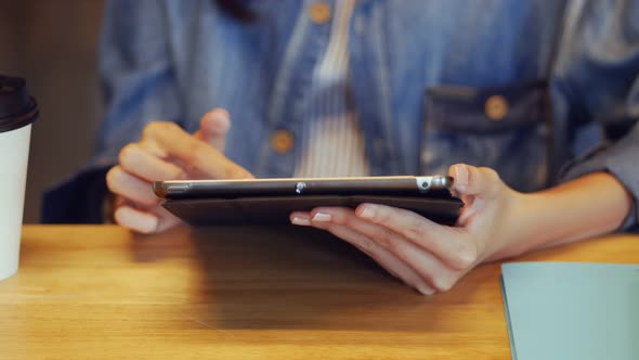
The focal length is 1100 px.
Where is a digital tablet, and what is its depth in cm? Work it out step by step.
Pixel: (302, 197)
Edges: (161, 197), (456, 197)
Span in pixels = 456 - 161 = 295 px
Real span ≈ 20.5 cm
Depth = focal length * real span / span in pixels = 1100 * 20.5 / 295 = 76.4 cm
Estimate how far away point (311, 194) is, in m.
0.76
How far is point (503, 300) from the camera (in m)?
0.85
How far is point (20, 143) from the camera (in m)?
0.85
